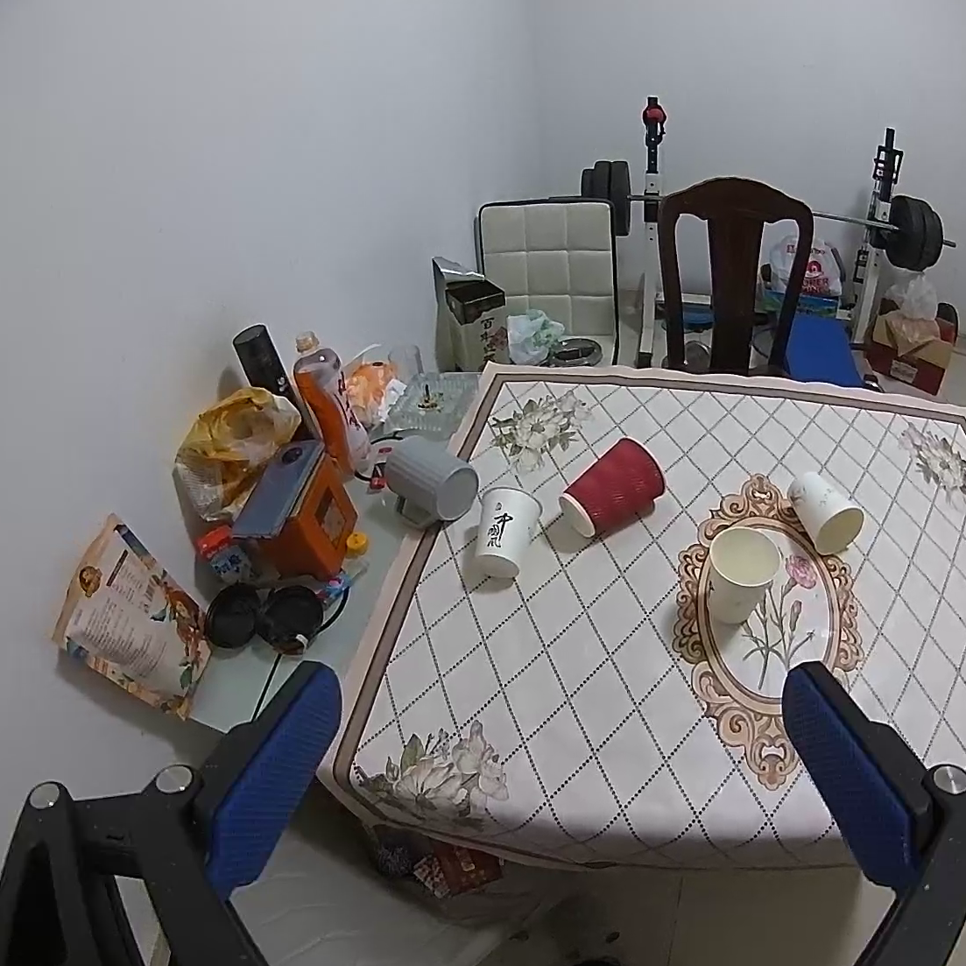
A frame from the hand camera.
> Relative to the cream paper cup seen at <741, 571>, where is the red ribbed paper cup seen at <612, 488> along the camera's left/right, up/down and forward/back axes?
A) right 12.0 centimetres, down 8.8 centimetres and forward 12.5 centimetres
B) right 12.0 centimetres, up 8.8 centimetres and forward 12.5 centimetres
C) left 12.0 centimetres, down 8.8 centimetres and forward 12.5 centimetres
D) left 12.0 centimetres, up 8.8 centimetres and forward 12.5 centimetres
D) left 12.0 centimetres, up 8.8 centimetres and forward 12.5 centimetres
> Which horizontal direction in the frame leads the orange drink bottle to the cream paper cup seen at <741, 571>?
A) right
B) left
A) right
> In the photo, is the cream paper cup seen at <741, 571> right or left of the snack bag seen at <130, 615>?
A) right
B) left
A) right
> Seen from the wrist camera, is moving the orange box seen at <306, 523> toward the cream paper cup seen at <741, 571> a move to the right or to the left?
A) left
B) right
B) right
